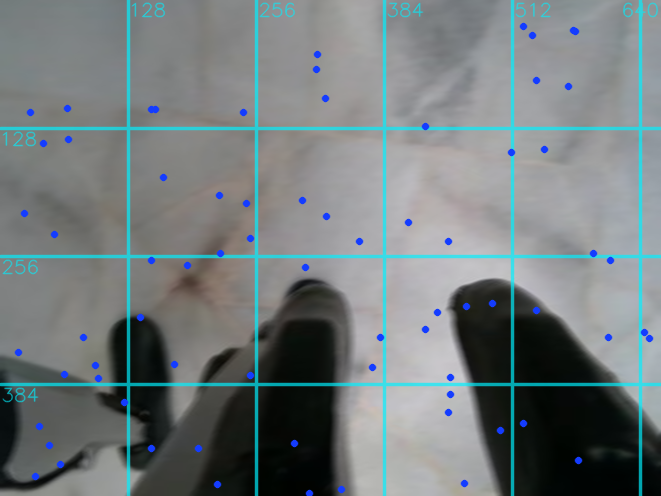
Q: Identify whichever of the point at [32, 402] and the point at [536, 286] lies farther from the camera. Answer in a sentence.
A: Of the point at [32, 402] and the point at [536, 286], the one farther from the camera is the point at [536, 286].
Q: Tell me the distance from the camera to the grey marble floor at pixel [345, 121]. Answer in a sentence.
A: The depth of the grey marble floor at pixel [345, 121] is 24.9 inches.
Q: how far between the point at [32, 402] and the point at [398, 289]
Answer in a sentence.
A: Between the point at [32, 402] and the point at [398, 289], the distance is 17.1 inches.
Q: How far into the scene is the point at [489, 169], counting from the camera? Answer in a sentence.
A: The depth of the point at [489, 169] is 25.2 inches.
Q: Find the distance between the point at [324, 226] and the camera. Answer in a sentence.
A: The estimated depth of the point at [324, 226] from the camera is 25.0 inches.
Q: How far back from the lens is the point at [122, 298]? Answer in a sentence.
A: The point at [122, 298] has a depth from the camera of 24.7 inches.
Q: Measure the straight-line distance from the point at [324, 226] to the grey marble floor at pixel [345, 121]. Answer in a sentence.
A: The point at [324, 226] and the grey marble floor at pixel [345, 121] sit about 5.7 inches from each other.
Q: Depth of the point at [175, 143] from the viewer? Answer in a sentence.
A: The distance from the camera to the point at [175, 143] is 24.6 inches.
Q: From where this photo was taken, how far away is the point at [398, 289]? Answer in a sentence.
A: The camera depth at the point at [398, 289] is 25.2 inches.
